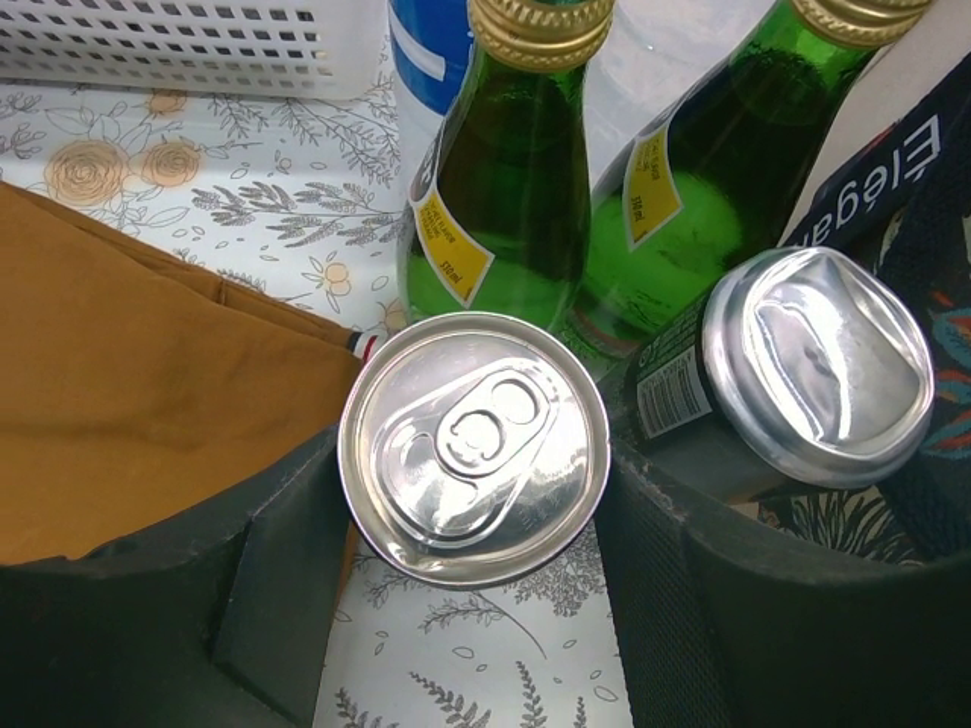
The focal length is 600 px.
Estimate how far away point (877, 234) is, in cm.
19.8
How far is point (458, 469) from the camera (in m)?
0.114
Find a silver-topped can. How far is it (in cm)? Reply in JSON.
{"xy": [474, 448], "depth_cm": 11.5}
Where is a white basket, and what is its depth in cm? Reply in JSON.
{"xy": [311, 49], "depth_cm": 25.8}
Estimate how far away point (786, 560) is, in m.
0.070
